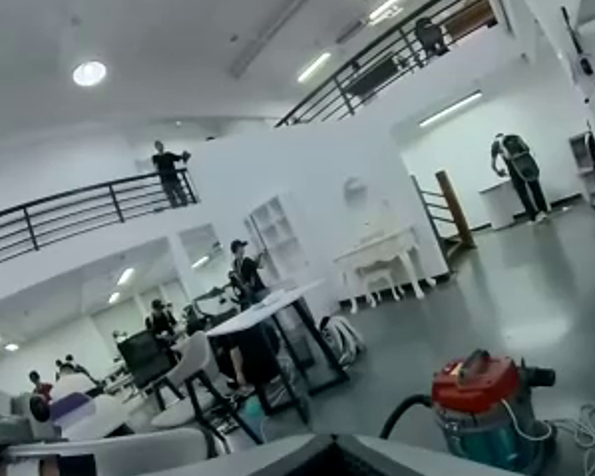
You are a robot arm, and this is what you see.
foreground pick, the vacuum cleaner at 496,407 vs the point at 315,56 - The vacuum cleaner at 496,407.
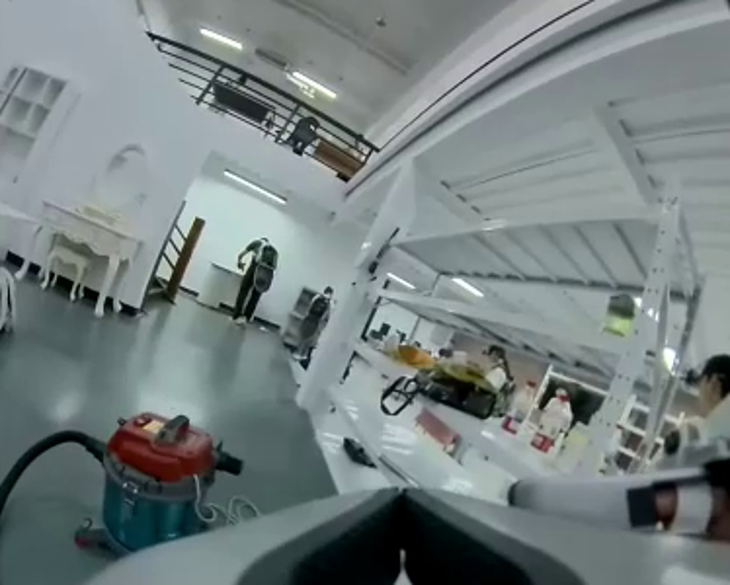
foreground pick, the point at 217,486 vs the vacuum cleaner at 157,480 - The vacuum cleaner at 157,480.
